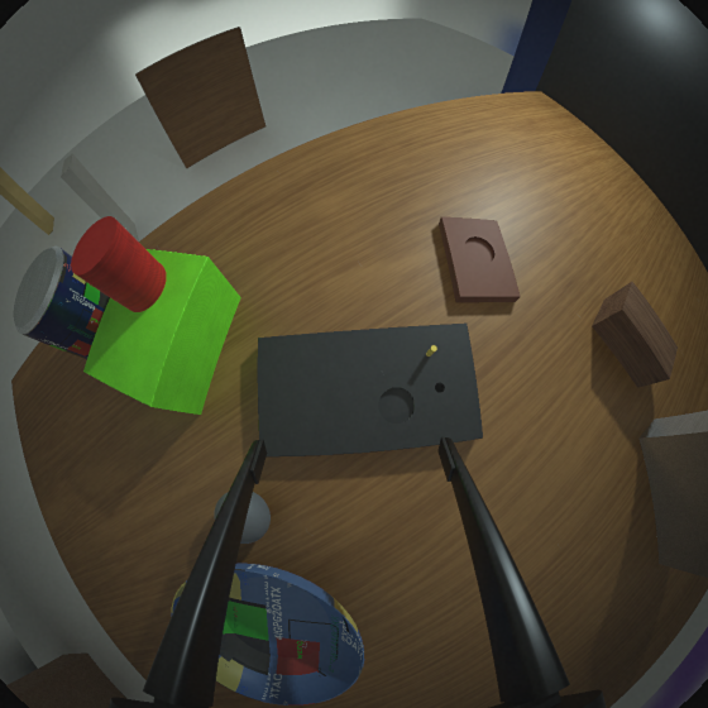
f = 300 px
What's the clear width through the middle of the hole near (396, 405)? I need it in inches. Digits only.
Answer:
1
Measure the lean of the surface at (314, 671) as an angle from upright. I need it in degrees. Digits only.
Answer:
43
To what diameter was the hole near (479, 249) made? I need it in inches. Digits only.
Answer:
1
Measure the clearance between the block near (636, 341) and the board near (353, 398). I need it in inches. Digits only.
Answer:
6
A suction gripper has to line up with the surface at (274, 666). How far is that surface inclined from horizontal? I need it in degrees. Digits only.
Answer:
42
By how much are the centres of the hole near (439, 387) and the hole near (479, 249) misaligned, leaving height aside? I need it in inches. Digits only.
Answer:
5
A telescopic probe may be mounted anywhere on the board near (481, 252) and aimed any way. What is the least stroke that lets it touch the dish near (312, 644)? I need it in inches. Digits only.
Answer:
9
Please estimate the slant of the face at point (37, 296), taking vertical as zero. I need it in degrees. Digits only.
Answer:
89
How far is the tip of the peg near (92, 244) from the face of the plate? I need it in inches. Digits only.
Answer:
2
